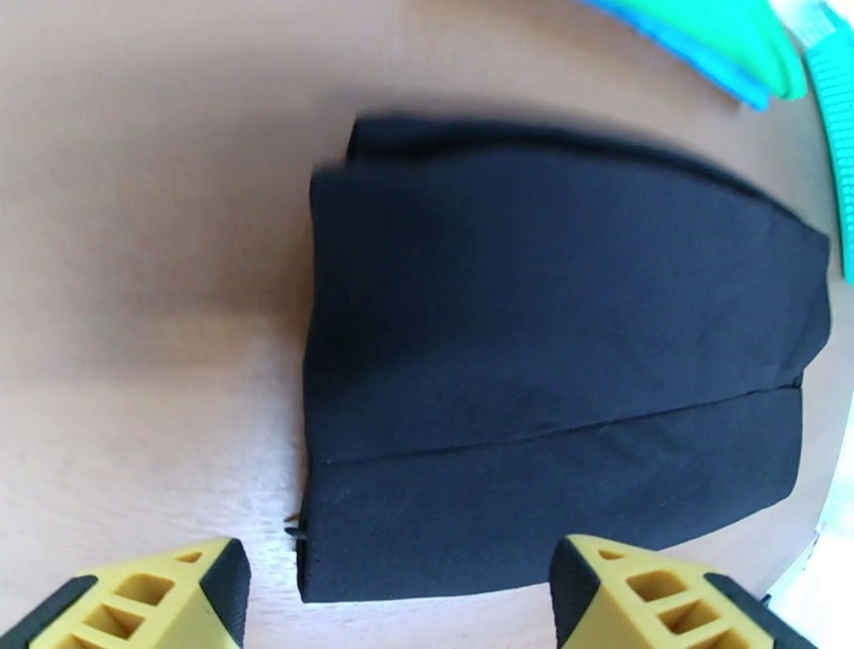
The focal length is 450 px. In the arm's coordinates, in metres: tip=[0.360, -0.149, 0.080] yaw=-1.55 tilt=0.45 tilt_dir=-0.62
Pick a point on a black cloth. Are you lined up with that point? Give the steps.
Black cloth: at (567, 328)
Going straight down, the gripper lands at: (358, 447)
Error right in the picture ≈ 0.087 m
Error up in the picture ≈ 0.041 m
Picture right, in the arm's axes = (cos(yaw), sin(yaw)) = (cos(-1.55), sin(-1.55)) = (0.021, -1.000)
Picture up, in the arm's axes = (-sin(yaw), cos(yaw)) = (1.000, 0.021)
Move = error right · picture right + error up · picture up = 0.087 · (0.021, -1.000) + 0.041 · (1.000, 0.021) = (0.043, -0.086) m
New position = tip + move = (0.360, -0.149) + (0.043, -0.086) = (0.403, -0.235) m
Distance to move = √(0.043² + (-0.086)²) = 0.096 m
Lined up (within 0.02 m)? 0.096 ≥ 0.02, so no
